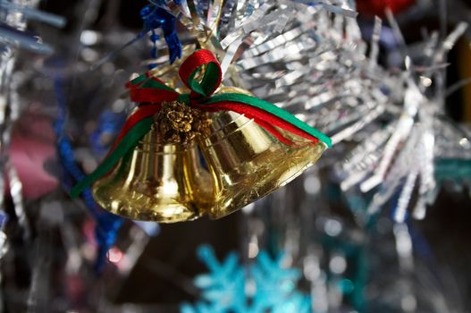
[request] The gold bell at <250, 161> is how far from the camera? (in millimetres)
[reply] 323 mm
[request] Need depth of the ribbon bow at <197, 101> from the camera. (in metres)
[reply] 0.321 m
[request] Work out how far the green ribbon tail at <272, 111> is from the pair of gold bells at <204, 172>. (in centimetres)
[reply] 5.2 cm
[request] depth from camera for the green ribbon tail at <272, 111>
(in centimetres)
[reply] 31.0 cm
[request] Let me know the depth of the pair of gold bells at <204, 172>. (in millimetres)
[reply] 352 mm
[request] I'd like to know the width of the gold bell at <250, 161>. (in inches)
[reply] 1.6 in
